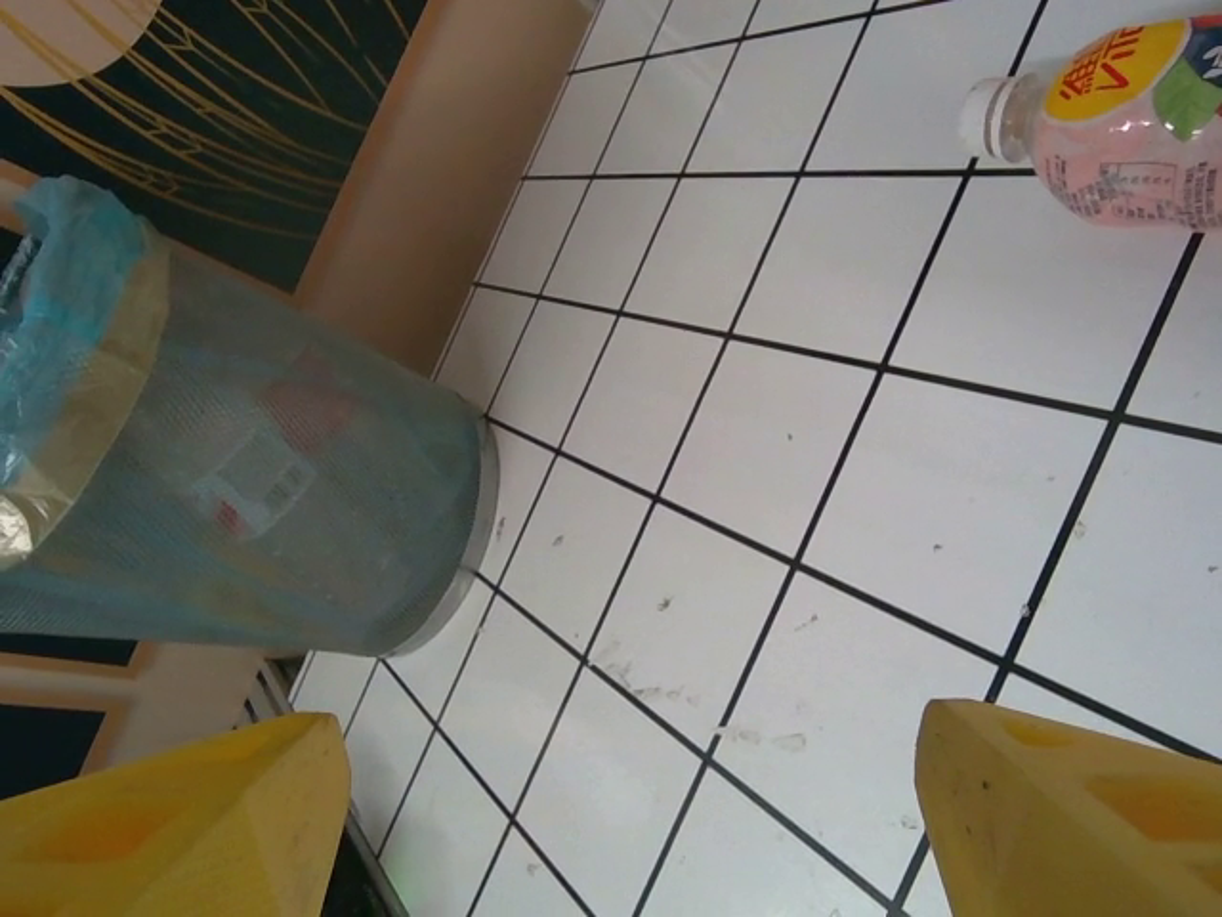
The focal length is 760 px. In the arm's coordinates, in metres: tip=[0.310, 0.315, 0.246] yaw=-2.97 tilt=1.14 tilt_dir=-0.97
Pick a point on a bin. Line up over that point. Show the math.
Bin: at (226, 476)
Where the gripper would land: (1106, 822)
Gap right in the picture ≈ -0.321 m
Gap up in the picture ≈ 0.176 m
Picture right, in the arm's axes = (cos(yaw), sin(yaw)) = (cos(-2.97), sin(-2.97)) = (-0.985, -0.171)
Picture up, in the arm's axes = (-sin(yaw), cos(yaw)) = (0.171, -0.985)
Move = gap right × picture right + gap up × picture up = -0.321 × (-0.985, -0.171) + 0.176 × (0.171, -0.985) = (0.346, -0.118) m
Goal = tip + move = (0.310, 0.315) + (0.346, -0.118) = (0.656, 0.197) m
Distance to move = √(0.346² + (-0.118)²) = 0.366 m
Lined up before moving (within 0.02 m)? 0.366 ≥ 0.02, so no
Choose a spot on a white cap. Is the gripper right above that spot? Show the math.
White cap: at (990, 94)
Where the gripper would land: (1106, 822)
Gap right in the picture ≈ 0.050 m, ignoring height (the point only appears left of the landing spot because of the viewpoint)
Gap up in the picture ≈ 0.255 m
Picture right, in the arm's axes = (cos(yaw), sin(yaw)) = (cos(-2.97), sin(-2.97)) = (-0.985, -0.171)
Picture up, in the arm's axes = (-sin(yaw), cos(yaw)) = (0.171, -0.985)
Move = gap right × picture right + gap up × picture up = 0.050 × (-0.985, -0.171) + 0.255 × (0.171, -0.985) = (-0.006, -0.260) m
Goal = tip + move = (0.310, 0.315) + (-0.006, -0.260) = (0.304, 0.055) m
Distance to move = √((-0.006)² + (-0.260)²) = 0.260 m
Lined up (within 0.02 m)? 0.260 ≥ 0.02, so no
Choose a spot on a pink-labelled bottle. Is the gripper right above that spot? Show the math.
Pink-labelled bottle: at (1117, 132)
Where the gripper would land: (1106, 822)
Gap right in the picture ≈ 0.079 m
Gap up in the picture ≈ 0.199 m
Picture right, in the arm's axes = (cos(yaw), sin(yaw)) = (cos(-2.97), sin(-2.97)) = (-0.985, -0.171)
Picture up, in the arm's axes = (-sin(yaw), cos(yaw)) = (0.171, -0.985)
Move = gap right × picture right + gap up × picture up = 0.079 × (-0.985, -0.171) + 0.199 × (0.171, -0.985) = (-0.044, -0.210) m
Goal = tip + move = (0.310, 0.315) + (-0.044, -0.210) = (0.266, 0.105) m
Distance to move = √((-0.044)² + (-0.210)²) = 0.215 m
Lined up (within 0.02 m)? 0.215 ≥ 0.02, so no
